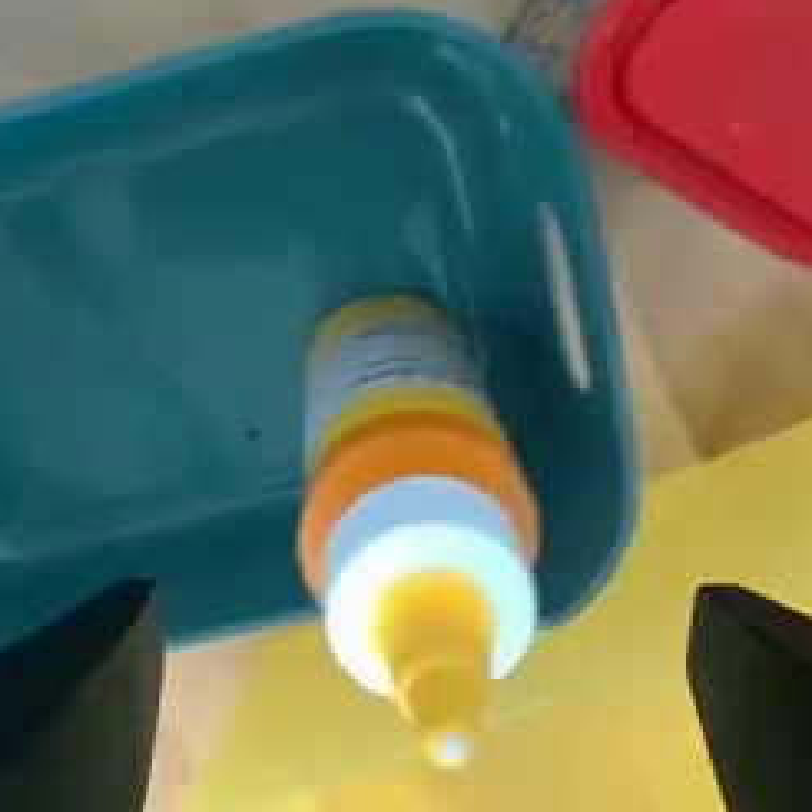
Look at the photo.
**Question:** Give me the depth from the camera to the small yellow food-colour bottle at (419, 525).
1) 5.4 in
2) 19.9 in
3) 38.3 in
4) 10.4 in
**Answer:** 1) 5.4 in

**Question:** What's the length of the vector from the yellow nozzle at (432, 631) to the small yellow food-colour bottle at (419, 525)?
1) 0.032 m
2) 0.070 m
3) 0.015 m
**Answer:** 3) 0.015 m

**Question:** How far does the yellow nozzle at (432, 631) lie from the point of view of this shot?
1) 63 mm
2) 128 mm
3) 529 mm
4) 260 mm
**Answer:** 2) 128 mm

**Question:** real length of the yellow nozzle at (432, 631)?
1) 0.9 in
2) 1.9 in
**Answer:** 1) 0.9 in

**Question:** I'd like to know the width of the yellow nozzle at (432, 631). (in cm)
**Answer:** 1.2 cm

